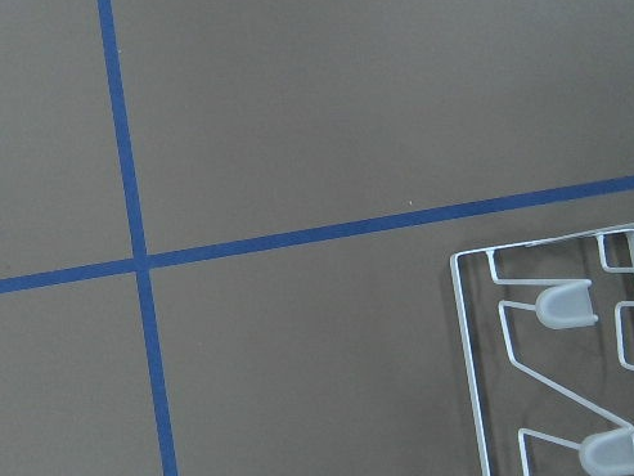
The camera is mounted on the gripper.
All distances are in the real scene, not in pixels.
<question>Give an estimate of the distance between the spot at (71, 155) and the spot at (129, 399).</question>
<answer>0.186 m</answer>
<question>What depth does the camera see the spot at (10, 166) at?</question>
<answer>0.437 m</answer>
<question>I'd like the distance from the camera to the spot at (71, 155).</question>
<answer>0.438 m</answer>
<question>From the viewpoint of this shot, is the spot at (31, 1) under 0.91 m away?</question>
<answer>yes</answer>
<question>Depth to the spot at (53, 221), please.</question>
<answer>0.434 m</answer>
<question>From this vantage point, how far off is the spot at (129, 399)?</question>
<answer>0.425 m</answer>
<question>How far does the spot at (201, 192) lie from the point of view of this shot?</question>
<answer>0.438 m</answer>
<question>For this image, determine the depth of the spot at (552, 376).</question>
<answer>0.432 m</answer>
